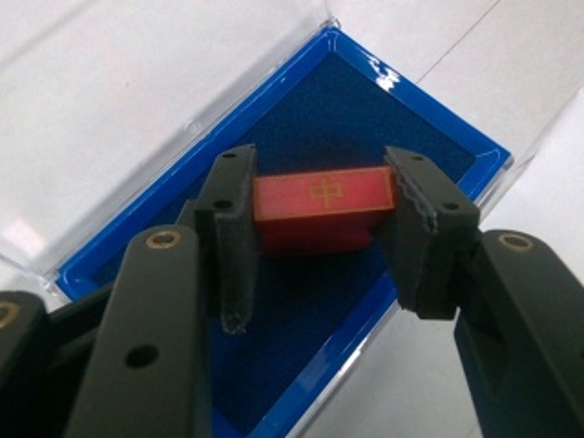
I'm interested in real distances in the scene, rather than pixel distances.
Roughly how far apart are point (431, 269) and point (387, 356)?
0.056 m

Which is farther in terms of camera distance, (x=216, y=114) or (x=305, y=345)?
(x=216, y=114)

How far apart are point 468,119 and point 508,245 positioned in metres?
0.096

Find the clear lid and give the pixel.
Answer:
(79, 137)

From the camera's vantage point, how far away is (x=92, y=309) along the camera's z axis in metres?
0.075

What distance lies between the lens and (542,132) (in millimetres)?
156

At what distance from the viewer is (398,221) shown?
9.8 centimetres

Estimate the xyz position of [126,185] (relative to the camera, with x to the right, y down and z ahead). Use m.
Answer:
(-0.061, -0.013, 0.146)

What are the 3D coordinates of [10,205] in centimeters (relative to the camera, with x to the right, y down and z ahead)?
(-10.3, -0.5, 14.3)

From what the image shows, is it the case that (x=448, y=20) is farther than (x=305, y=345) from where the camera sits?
Yes

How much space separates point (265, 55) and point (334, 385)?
130 mm

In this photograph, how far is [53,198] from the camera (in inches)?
5.68

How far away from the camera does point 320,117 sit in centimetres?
14.1

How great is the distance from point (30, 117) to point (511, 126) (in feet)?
0.626

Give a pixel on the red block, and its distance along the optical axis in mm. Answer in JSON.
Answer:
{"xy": [322, 210], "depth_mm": 98}

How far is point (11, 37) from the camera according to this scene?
165 millimetres

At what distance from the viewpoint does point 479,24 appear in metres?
0.173

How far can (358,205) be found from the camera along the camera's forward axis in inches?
3.93

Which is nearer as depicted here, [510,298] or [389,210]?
[510,298]

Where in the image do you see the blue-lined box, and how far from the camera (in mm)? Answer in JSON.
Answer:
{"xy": [320, 309], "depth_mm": 120}
